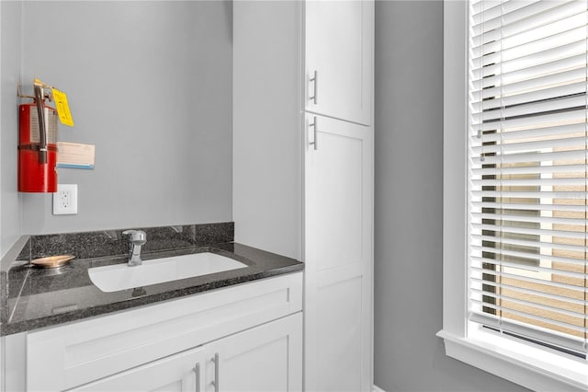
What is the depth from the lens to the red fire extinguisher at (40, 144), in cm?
107.9
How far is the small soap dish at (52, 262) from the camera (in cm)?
112.9
